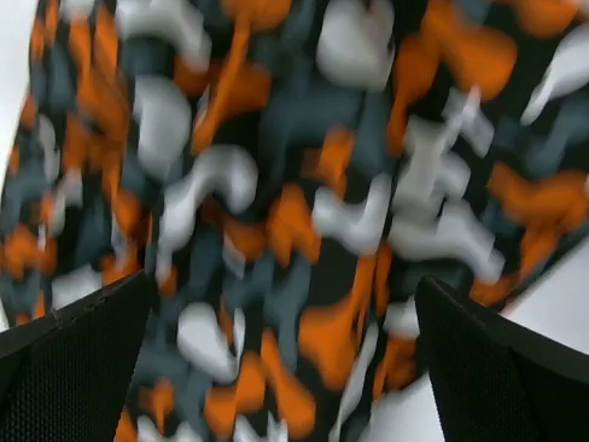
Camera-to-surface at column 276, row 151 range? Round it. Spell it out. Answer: Twenty-three centimetres
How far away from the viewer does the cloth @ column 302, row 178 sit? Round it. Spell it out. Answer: Twenty-three centimetres
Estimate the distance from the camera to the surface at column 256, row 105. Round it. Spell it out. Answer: Twenty-three centimetres
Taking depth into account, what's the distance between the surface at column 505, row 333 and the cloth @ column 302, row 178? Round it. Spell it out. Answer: Fifteen centimetres
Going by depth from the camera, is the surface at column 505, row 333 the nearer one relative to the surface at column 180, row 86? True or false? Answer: True
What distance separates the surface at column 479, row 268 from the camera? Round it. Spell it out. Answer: Twenty-five centimetres
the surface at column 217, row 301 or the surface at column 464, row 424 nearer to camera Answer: The surface at column 464, row 424
